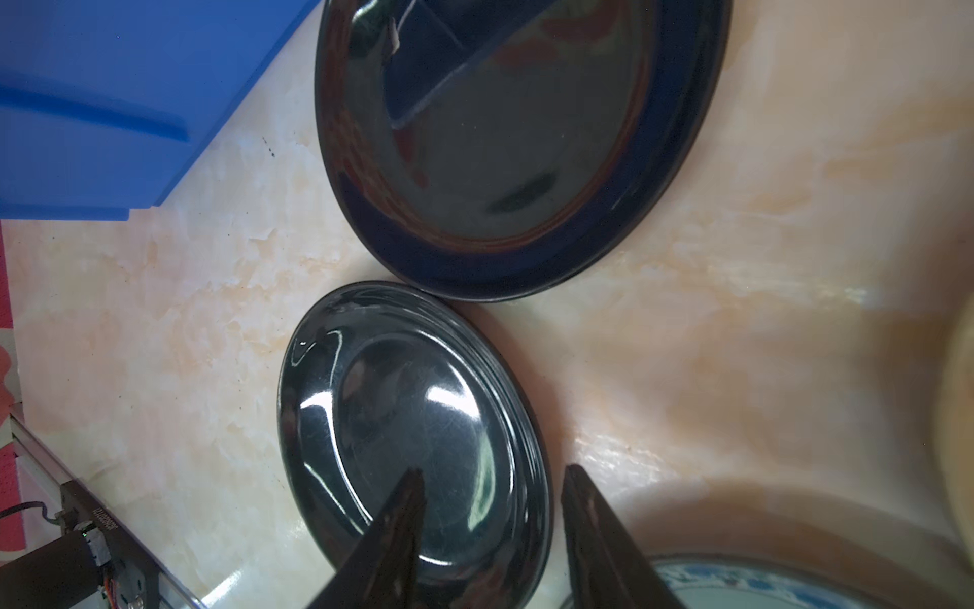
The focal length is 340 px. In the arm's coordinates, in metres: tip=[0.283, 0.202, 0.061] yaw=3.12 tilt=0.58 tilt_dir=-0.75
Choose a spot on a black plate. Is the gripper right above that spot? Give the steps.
Black plate: at (509, 123)
Going straight down, the gripper lands at: (524, 435)
Offset right in the picture ≈ -0.011 m
Offset up in the picture ≈ 0.106 m
Picture right, in the arm's axes = (cos(yaw), sin(yaw)) = (cos(3.12), sin(3.12)) = (-1.000, 0.022)
Picture up, in the arm's axes = (-sin(yaw), cos(yaw)) = (-0.022, -1.000)
Move = offset right × picture right + offset up × picture up = -0.011 × (-1.000, 0.022) + 0.106 × (-0.022, -1.000) = (0.009, -0.106) m
Target = tip + move = (0.283, 0.202) + (0.009, -0.106) = (0.292, 0.096) m
Distance to move = √(0.009² + (-0.106)²) = 0.106 m
Lined up (within 0.02 m)? 0.106 ≥ 0.02, so no
